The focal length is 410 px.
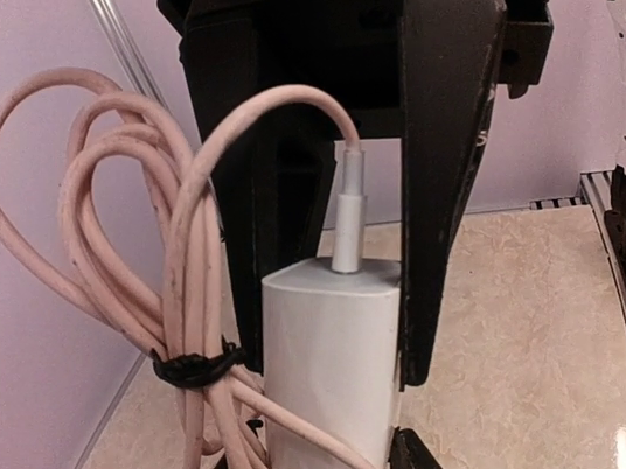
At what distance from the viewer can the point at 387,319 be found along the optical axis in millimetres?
71

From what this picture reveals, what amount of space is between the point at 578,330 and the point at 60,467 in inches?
29.30

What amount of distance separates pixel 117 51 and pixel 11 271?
459 millimetres

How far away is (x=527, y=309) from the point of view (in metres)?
0.45

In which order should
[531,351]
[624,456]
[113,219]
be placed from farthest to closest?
[113,219], [531,351], [624,456]

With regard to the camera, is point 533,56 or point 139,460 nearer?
point 533,56

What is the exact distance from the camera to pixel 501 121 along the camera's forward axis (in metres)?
0.60

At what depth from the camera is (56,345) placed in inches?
20.88

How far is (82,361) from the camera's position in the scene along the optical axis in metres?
0.57

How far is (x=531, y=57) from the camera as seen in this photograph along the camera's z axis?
0.300ft

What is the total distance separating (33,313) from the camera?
1.648 feet

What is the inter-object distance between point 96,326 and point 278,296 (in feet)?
2.13

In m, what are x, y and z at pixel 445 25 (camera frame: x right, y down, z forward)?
(0.024, -0.038, 0.065)

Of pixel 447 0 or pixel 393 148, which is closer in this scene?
pixel 447 0

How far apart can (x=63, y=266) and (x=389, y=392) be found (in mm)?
633

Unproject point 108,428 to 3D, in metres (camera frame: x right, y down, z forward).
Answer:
(-0.318, 0.298, 0.535)

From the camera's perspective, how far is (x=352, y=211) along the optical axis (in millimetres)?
82

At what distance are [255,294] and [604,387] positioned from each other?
419mm

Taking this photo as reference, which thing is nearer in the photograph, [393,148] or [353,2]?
[353,2]

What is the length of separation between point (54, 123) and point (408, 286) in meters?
0.68

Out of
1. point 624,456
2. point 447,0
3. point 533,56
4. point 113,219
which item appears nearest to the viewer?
point 447,0

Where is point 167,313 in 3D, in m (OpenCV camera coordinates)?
(-0.024, 0.013, 0.064)

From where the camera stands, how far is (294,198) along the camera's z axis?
10.8 centimetres
